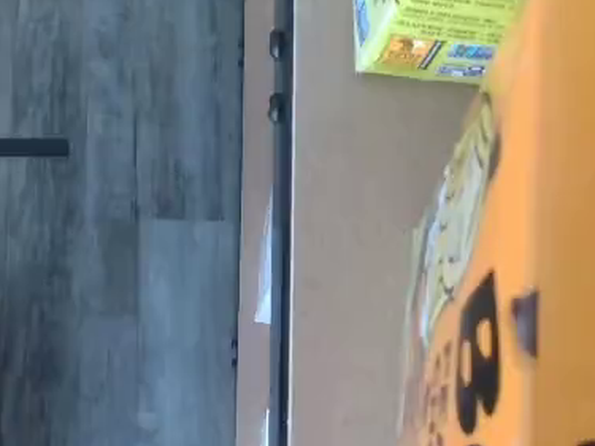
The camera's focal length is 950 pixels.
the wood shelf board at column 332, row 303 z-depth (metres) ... 0.260
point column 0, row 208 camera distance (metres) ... 0.981
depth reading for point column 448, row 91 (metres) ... 0.277
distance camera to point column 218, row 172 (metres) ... 1.007
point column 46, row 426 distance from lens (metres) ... 0.930
